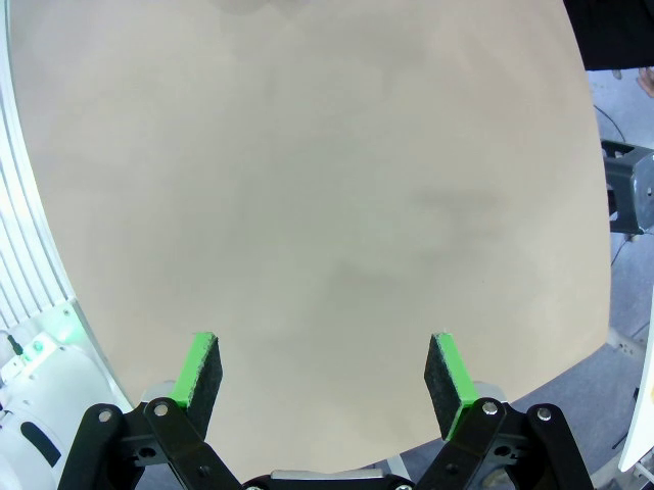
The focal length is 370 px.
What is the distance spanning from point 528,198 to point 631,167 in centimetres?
94.6

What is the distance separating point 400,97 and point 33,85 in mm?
346

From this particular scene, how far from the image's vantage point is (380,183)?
31.3 cm

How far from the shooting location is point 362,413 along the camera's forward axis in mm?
366

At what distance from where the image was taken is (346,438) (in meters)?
0.371

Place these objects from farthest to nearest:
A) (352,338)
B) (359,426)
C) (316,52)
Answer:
(359,426) > (352,338) > (316,52)

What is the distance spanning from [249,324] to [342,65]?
24.1 centimetres

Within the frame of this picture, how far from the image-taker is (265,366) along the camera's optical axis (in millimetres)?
337

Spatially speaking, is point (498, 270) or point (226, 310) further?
point (498, 270)

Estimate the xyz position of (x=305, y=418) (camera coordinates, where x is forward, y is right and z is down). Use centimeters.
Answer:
(35.7, -2.4, 17.2)

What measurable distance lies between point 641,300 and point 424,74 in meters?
2.060

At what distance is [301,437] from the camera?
36.2 centimetres

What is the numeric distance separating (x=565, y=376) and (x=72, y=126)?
2041 mm

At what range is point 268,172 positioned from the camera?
0.297 metres

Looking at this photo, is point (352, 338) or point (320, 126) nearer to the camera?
point (320, 126)

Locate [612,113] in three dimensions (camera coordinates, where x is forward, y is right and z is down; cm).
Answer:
(128.9, 135.2, -65.9)

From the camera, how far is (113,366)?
12.40 inches

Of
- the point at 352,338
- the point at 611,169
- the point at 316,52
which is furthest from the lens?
the point at 611,169

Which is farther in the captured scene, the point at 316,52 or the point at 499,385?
the point at 499,385

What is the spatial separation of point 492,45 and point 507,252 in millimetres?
211

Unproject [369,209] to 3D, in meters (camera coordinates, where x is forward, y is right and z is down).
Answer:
(0.317, 0.036, -0.037)

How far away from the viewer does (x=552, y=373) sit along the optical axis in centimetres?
40.4

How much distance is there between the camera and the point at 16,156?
1.206 feet
